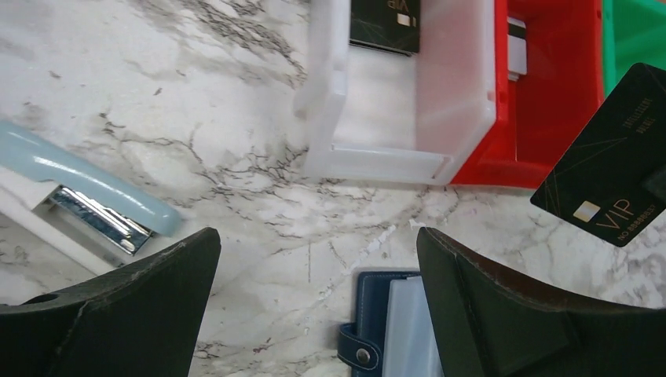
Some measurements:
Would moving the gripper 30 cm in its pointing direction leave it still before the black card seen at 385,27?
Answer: No
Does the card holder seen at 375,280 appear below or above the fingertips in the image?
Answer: Below
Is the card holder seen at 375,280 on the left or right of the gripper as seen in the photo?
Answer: Right
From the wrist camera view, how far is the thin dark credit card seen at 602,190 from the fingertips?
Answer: Roughly 15.5 cm
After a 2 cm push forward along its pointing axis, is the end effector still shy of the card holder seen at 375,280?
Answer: Yes
